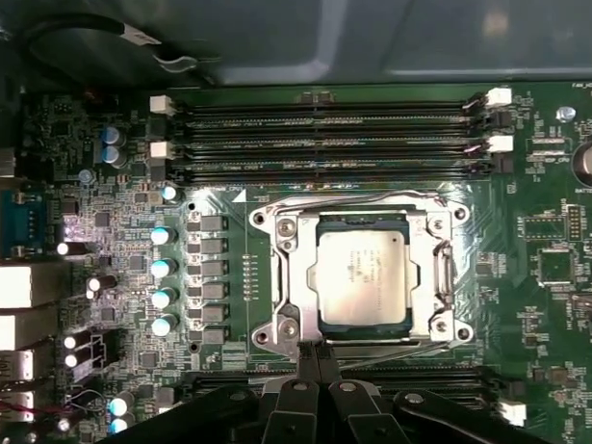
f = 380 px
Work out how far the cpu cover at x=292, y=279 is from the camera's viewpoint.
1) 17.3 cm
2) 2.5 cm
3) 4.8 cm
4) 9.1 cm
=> 1)
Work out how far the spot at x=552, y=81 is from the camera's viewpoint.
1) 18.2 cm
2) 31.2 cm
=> 1)
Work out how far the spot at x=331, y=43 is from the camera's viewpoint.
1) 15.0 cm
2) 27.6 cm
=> 1)
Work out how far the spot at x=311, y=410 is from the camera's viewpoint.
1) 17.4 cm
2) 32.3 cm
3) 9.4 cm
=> 3)
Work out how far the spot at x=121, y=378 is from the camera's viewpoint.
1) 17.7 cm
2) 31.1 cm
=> 1)
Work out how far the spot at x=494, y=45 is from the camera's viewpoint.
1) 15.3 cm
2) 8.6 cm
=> 1)
